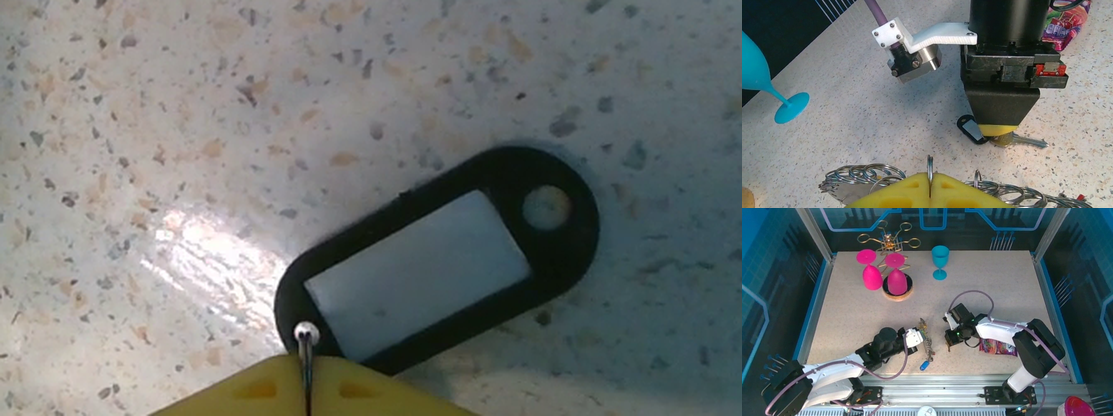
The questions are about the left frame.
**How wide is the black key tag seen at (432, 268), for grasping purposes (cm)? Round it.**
around 2 centimetres

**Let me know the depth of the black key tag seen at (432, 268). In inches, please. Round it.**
around 4 inches

